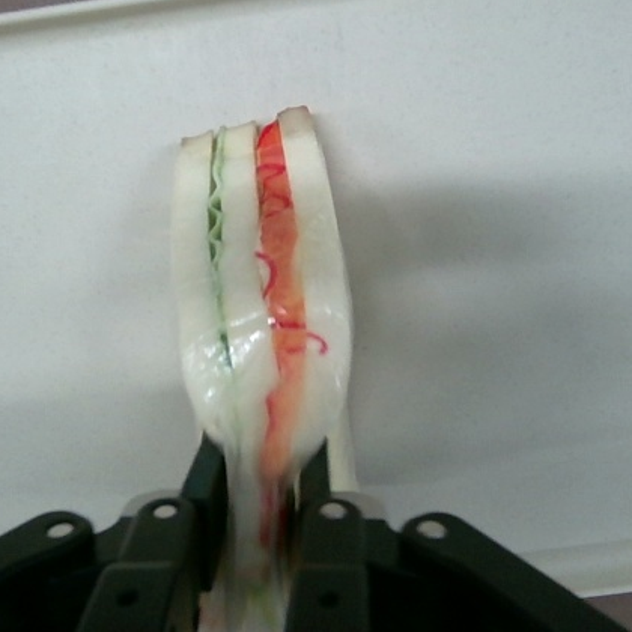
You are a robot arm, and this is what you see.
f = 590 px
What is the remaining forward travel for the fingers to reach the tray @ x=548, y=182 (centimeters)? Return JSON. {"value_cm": 6.6}
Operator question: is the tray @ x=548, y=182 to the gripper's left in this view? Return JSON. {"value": false}
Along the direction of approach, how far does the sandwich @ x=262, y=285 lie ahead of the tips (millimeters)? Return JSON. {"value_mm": 10}
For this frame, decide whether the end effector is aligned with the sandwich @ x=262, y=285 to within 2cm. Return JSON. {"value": false}
